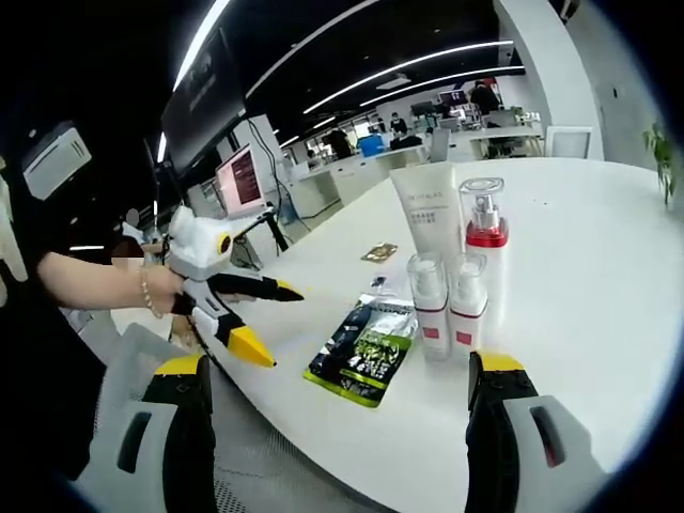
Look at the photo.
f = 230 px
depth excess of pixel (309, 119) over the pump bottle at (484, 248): 182.2 in
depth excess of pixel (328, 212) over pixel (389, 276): 132.4 in
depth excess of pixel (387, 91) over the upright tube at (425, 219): 167.7 in
